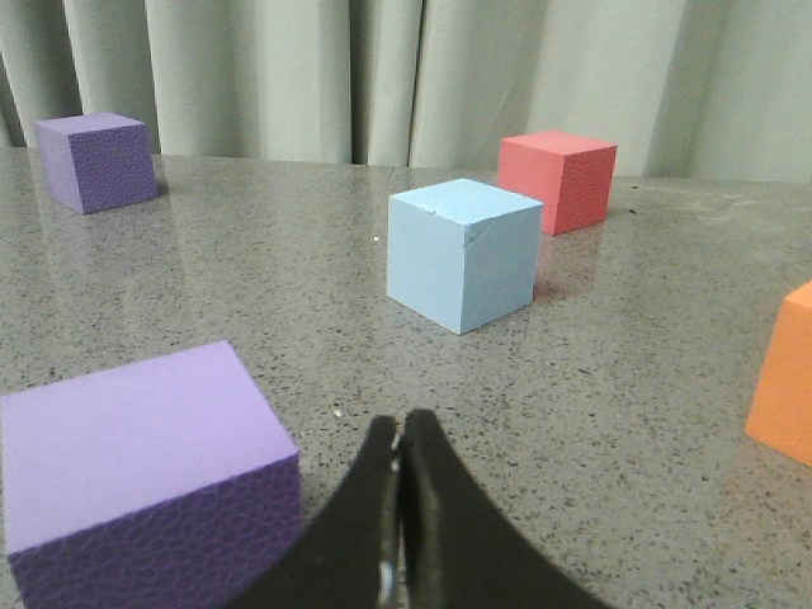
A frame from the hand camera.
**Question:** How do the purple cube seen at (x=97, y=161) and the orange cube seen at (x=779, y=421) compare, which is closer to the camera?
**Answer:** the orange cube

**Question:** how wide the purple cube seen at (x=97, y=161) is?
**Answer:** about 7.8 cm

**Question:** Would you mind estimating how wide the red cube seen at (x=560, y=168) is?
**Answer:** about 8.2 cm

